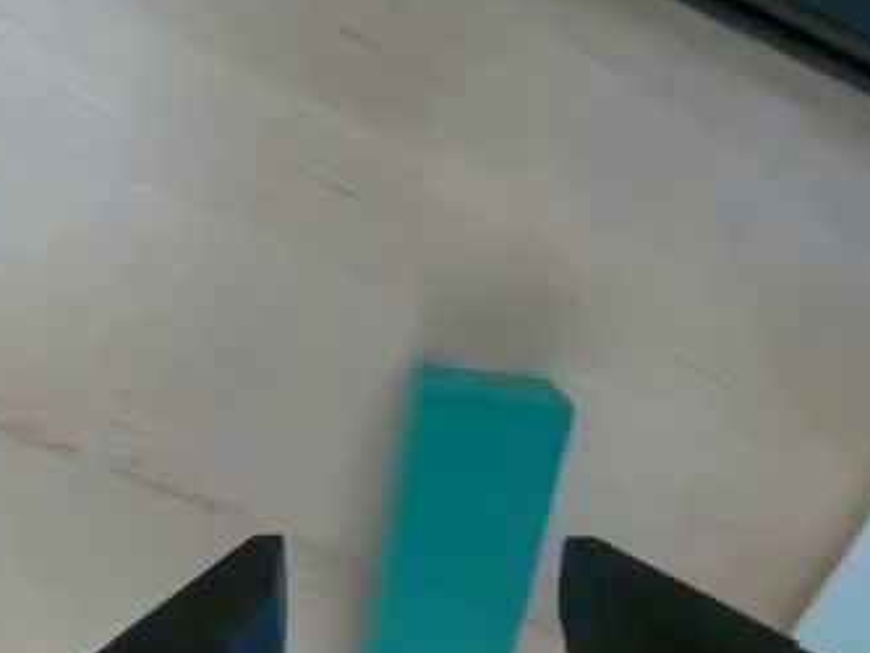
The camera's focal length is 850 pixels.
range to the green block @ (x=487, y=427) from gripper tips ... 0.036 metres
